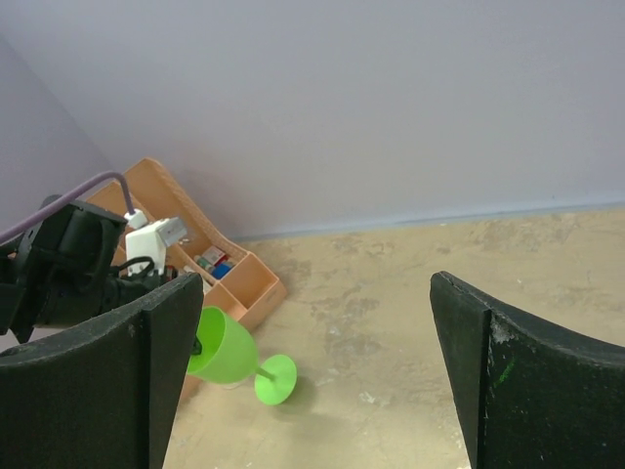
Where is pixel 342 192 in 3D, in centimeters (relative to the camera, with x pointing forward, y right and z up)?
(78.2, 4.7, 9.5)

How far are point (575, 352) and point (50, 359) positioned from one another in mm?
97

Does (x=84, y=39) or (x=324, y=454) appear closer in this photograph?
(x=324, y=454)

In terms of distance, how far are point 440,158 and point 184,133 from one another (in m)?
0.51

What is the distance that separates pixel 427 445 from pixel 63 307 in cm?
42.7

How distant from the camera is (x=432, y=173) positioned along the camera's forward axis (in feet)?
2.27

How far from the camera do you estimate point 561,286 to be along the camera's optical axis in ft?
1.77

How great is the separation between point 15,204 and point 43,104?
0.22 meters

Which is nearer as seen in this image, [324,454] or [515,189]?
[324,454]

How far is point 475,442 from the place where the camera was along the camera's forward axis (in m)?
0.11

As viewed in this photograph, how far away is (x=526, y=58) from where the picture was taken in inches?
20.52

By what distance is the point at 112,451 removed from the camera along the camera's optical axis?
0.09m

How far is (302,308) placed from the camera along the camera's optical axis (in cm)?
70.5

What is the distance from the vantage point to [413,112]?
0.62 meters

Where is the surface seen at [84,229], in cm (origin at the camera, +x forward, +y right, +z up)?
(34.0, -21.0, 0.9)

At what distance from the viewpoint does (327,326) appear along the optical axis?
65.2 cm
